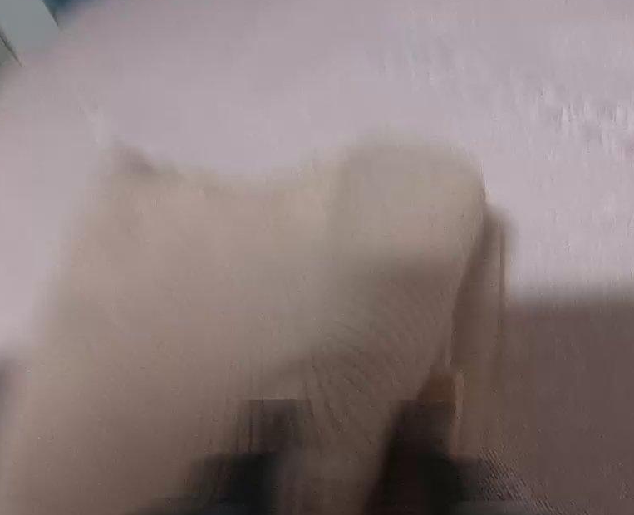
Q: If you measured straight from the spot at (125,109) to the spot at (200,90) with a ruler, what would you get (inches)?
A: 4.2
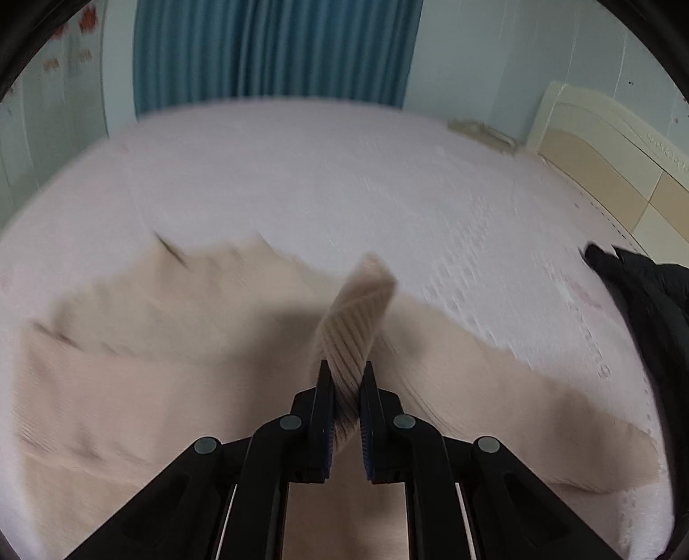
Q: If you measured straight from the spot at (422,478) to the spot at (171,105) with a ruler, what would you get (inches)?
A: 84.4
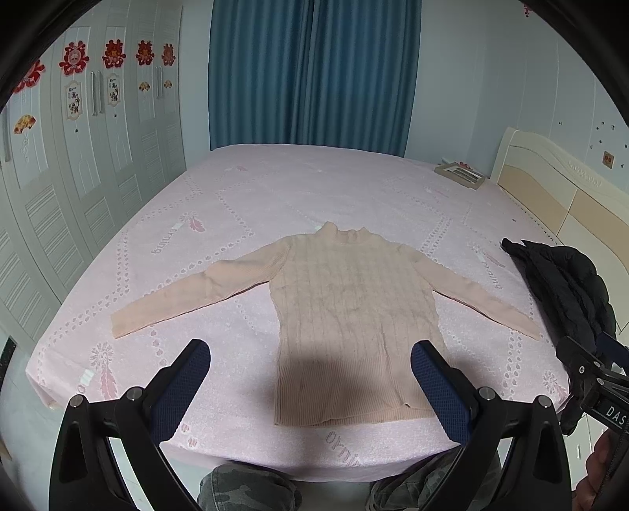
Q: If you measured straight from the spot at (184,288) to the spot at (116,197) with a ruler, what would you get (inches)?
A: 57.5
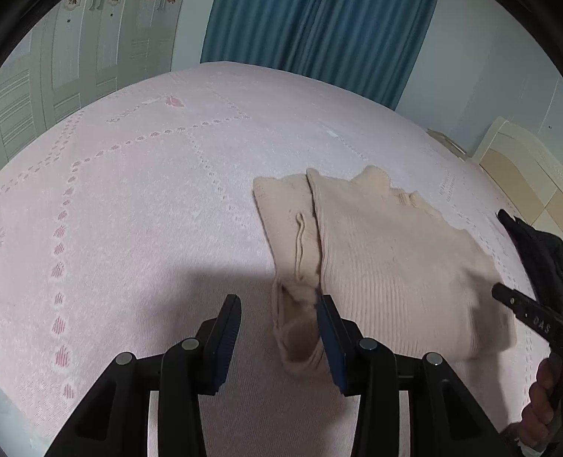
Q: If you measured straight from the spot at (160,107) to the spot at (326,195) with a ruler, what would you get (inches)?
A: 16.1
